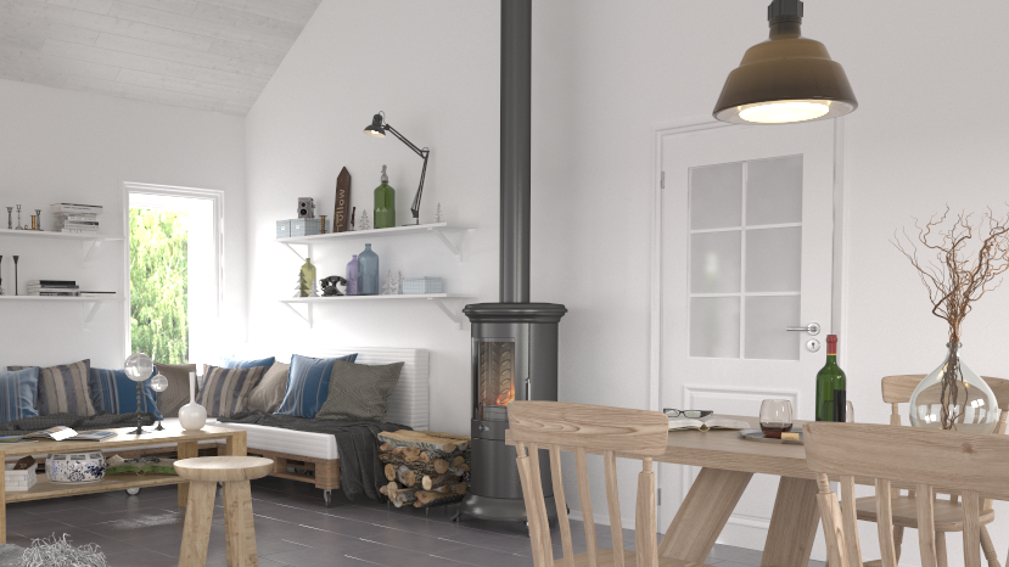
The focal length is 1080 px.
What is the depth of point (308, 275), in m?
7.33
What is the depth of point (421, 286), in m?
6.56
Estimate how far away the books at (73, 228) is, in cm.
714.2
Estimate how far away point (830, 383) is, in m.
3.04
